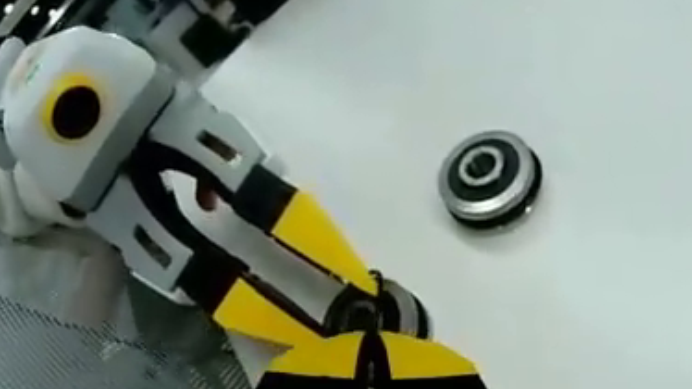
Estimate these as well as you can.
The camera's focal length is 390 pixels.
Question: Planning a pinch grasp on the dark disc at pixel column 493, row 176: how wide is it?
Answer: About 4.1 cm.

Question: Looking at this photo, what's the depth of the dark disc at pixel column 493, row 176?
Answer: 14.8 cm from the camera.

